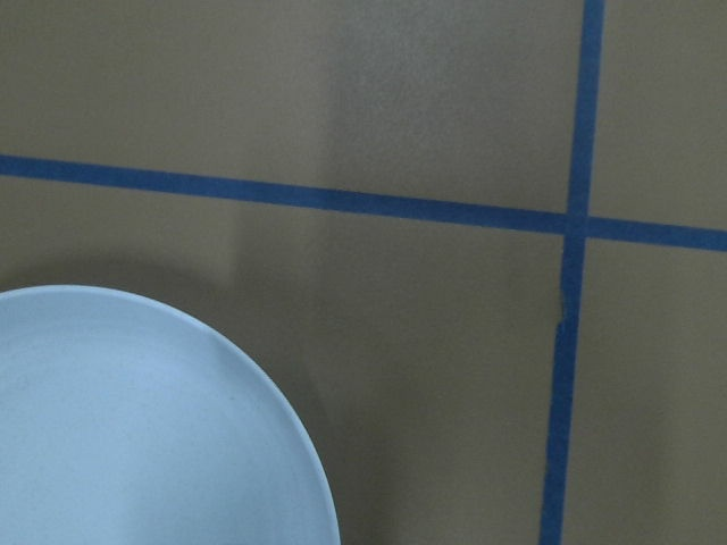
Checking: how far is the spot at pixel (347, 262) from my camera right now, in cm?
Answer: 24.2
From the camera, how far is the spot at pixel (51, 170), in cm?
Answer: 24.6
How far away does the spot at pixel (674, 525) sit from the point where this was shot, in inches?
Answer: 9.2
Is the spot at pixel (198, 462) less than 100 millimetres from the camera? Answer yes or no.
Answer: no
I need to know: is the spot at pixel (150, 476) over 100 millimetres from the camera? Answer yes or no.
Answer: yes
